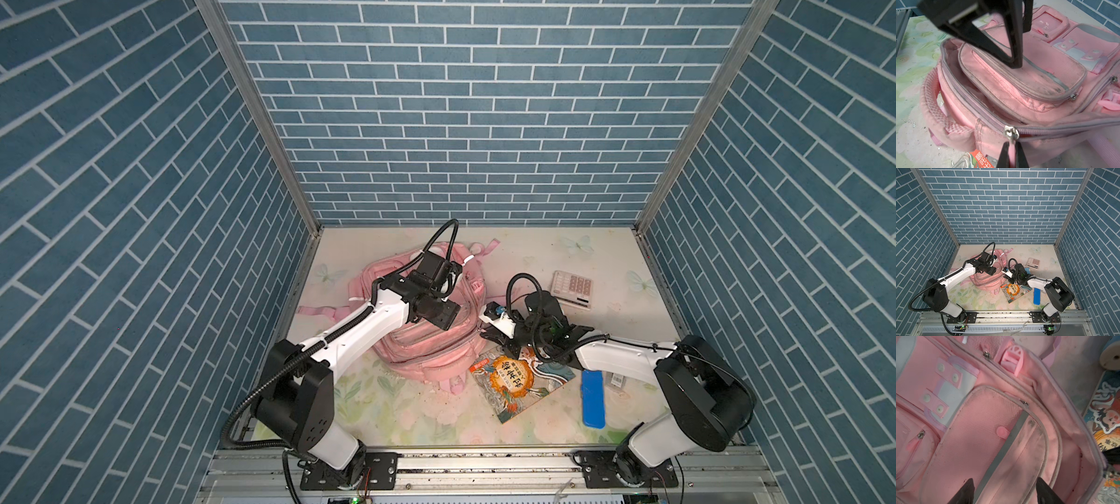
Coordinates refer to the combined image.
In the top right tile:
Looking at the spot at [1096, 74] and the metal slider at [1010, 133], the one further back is the spot at [1096, 74].
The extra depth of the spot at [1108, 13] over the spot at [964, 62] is 25.5 centimeters.
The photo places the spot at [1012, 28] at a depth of 7.1 centimeters.
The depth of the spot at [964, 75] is 15.3 centimeters.
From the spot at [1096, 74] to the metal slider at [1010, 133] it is 20.2 centimeters.
